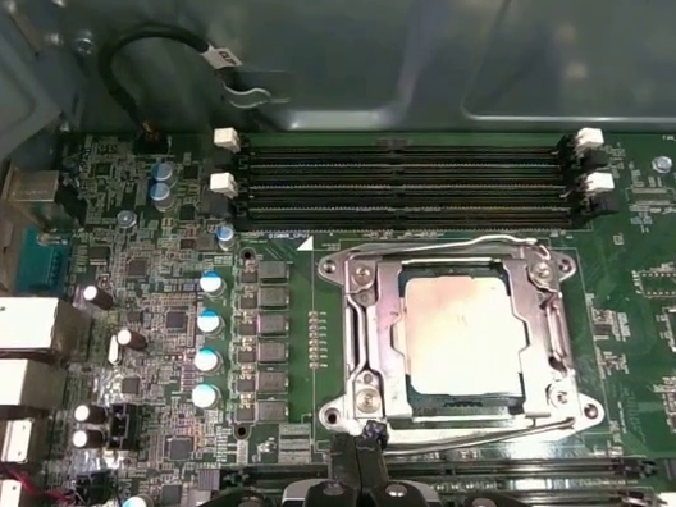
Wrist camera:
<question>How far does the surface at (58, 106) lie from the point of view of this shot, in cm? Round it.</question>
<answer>About 16cm from the camera.</answer>
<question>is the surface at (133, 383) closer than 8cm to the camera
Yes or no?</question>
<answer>no</answer>
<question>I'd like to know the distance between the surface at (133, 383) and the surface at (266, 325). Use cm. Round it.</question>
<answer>Approximately 5cm.</answer>
